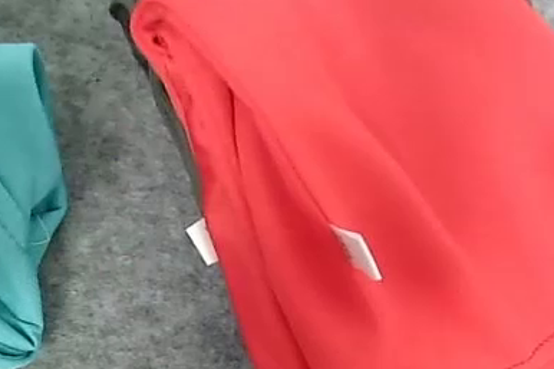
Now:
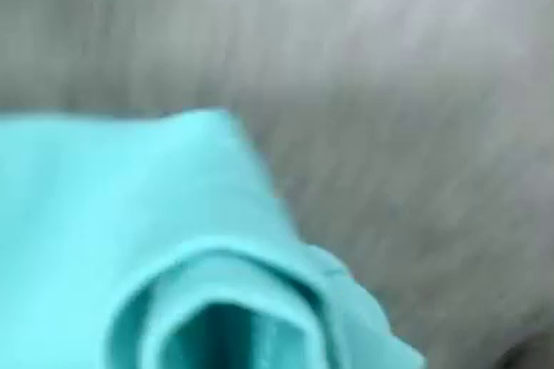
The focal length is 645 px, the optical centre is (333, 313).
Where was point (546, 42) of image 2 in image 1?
out of view
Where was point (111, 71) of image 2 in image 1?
out of view
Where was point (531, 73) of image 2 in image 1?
out of view
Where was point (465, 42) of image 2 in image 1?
out of view
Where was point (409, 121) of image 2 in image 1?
out of view
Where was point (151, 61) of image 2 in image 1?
out of view
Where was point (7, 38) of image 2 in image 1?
out of view
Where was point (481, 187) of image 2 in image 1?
out of view
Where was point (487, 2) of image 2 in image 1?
out of view
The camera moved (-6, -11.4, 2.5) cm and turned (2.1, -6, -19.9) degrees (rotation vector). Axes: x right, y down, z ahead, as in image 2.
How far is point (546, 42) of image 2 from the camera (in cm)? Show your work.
Match in image 1: out of view, so can't triangulate
Depth ~ 20.3 cm
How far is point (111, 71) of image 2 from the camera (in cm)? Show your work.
Match in image 1: out of view, so can't triangulate
Depth ~ 18.7 cm
